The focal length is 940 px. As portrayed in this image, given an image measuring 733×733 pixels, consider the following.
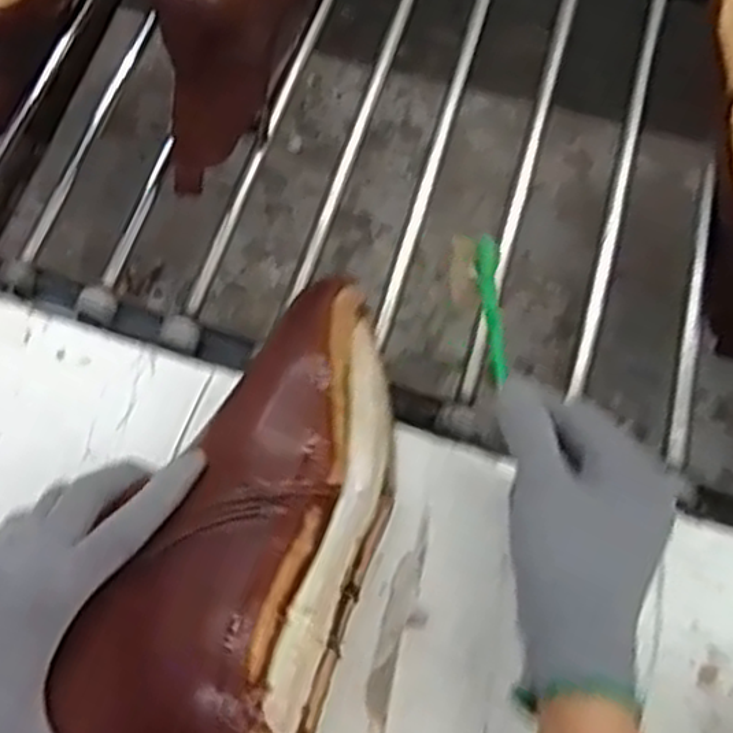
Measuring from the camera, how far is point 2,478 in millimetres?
504

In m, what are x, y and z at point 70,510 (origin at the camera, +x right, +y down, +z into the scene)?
(-0.135, 0.065, 0.423)

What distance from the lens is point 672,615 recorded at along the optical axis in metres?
0.521

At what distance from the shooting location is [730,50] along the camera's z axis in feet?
2.063

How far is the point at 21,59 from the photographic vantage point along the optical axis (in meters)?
0.631

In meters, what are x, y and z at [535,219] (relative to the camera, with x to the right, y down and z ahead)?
(0.136, -0.128, 0.828)

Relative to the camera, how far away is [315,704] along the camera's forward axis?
1.318 feet

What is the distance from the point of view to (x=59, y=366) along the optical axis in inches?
20.73

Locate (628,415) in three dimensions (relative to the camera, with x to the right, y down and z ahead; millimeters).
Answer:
(184, 29, 760)

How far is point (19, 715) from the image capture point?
368mm

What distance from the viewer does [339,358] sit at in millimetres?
466

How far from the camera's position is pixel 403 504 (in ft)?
1.735
